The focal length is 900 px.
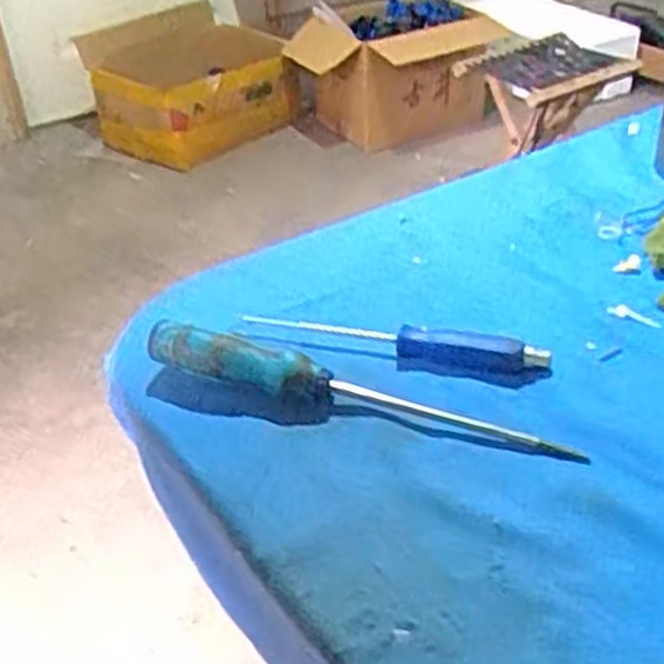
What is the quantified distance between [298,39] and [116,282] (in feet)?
2.934

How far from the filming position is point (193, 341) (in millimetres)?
516

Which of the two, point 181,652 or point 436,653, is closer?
point 436,653

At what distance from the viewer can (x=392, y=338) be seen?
535 millimetres

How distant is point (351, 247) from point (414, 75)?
5.259 feet

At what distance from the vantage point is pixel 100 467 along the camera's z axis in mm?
1415

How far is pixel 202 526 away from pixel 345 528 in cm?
9.9

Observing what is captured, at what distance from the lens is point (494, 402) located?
1.647 feet

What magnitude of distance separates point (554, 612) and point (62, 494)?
109.3 cm

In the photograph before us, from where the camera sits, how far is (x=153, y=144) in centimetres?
215.7

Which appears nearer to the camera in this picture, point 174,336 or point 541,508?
point 541,508

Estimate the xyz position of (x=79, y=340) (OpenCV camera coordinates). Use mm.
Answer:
(-449, 15, 1650)

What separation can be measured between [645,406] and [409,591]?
18.0 centimetres

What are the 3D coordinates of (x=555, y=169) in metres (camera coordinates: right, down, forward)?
(0.183, -0.133, 0.721)

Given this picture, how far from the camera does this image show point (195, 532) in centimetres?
50.3

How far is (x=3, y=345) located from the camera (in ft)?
5.341

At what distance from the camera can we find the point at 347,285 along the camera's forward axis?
60.9 centimetres

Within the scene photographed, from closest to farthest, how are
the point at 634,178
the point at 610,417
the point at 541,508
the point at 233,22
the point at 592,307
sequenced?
1. the point at 541,508
2. the point at 610,417
3. the point at 592,307
4. the point at 634,178
5. the point at 233,22

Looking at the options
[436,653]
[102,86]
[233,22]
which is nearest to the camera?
[436,653]

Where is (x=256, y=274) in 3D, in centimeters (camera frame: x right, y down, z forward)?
(-5.1, -3.9, 61.4)

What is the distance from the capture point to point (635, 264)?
59.8 cm

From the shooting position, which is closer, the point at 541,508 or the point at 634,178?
the point at 541,508

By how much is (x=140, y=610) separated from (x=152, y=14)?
76.69 inches
